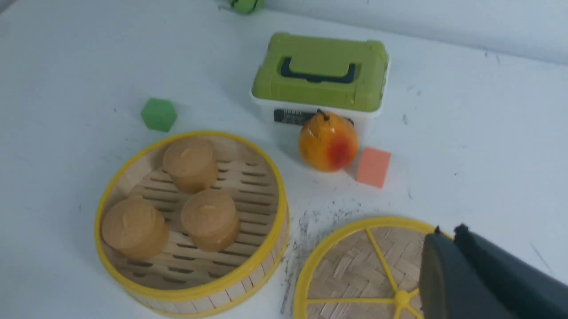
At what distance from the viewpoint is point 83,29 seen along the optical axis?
87.0 centimetres

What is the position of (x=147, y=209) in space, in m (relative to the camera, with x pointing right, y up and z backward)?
(-0.167, -0.050, -0.464)

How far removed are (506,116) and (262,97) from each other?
366 mm

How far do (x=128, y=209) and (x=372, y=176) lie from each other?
30.6 centimetres

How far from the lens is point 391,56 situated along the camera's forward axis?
719 millimetres

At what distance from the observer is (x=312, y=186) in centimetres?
56.4

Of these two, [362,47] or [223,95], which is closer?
[362,47]

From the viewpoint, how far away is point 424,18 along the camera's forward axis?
0.731 m

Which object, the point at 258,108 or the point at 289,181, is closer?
the point at 289,181

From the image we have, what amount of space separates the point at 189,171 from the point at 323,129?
17.6 cm

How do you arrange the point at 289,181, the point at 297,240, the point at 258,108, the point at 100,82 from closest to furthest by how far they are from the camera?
the point at 297,240 → the point at 289,181 → the point at 258,108 → the point at 100,82

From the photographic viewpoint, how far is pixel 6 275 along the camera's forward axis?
1.726 feet

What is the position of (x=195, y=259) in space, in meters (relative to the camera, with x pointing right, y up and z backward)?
(-0.116, -0.110, -0.479)

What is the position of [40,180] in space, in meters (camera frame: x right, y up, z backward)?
(-0.388, -0.021, -0.622)

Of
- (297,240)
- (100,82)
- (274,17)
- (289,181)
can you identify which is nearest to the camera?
(297,240)

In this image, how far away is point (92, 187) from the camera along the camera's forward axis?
23.82 inches

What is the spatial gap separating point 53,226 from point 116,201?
13.7 centimetres

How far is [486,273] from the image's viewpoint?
0.089 m

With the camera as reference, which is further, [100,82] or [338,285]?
[100,82]

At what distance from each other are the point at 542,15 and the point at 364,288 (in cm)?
53.8

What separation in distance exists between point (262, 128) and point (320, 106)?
118 mm

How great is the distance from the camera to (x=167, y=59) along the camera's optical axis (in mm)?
780

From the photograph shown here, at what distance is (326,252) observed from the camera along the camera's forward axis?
0.477 meters
